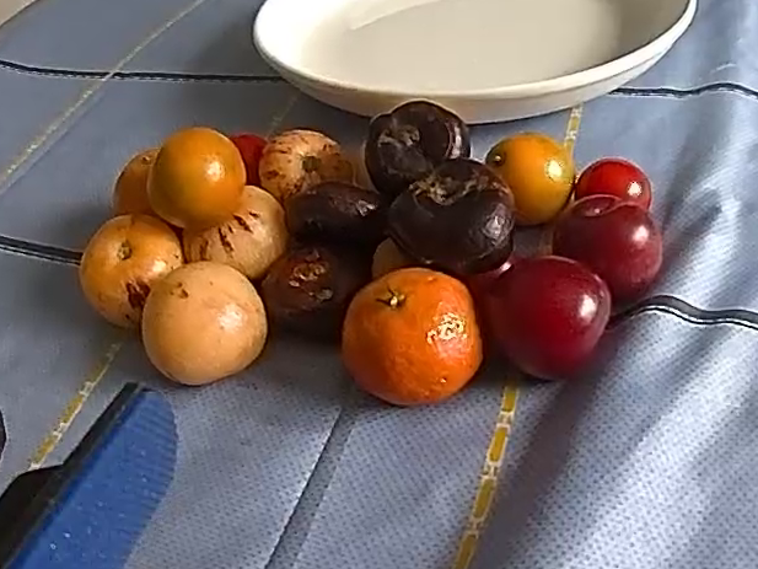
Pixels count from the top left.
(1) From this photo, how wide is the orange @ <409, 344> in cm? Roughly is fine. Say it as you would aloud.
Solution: four centimetres
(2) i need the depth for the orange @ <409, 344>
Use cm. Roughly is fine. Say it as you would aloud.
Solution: twenty-three centimetres
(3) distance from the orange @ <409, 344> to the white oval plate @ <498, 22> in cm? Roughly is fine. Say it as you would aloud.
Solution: twenty-eight centimetres
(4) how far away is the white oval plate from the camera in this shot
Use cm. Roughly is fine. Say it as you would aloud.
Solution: forty-seven centimetres
